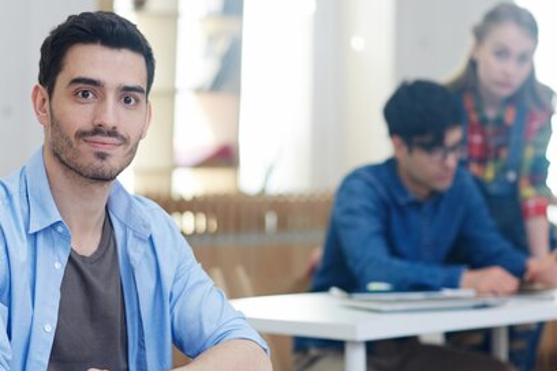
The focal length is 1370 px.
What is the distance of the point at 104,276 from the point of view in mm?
2484

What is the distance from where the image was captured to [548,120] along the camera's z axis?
15.4 ft

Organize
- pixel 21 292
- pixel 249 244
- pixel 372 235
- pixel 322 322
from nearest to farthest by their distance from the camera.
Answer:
1. pixel 21 292
2. pixel 322 322
3. pixel 372 235
4. pixel 249 244

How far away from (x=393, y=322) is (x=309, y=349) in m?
0.70

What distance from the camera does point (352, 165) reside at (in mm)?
7474

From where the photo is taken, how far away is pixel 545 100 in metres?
4.68

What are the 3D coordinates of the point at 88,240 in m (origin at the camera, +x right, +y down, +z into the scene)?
(-0.35, 0.10, 2.50)

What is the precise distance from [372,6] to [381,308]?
13.5 feet

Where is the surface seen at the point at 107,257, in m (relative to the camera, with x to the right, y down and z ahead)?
(-0.31, 0.13, 2.50)

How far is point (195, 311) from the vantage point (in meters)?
2.56

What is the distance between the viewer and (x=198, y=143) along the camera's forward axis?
726 centimetres

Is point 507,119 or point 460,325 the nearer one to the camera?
point 460,325

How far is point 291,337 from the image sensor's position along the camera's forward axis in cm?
405

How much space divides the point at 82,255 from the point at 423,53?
482 centimetres

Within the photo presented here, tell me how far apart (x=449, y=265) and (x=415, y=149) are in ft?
1.21

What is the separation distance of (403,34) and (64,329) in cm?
491

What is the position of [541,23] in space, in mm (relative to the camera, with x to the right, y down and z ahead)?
(1591, -979, 8345)

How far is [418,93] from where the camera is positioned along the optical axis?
4013 mm

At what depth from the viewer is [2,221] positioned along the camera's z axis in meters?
2.33

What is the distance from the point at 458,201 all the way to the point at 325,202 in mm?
2591

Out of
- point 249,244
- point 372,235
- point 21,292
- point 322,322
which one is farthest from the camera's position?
point 249,244

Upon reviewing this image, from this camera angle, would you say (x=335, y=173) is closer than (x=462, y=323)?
No
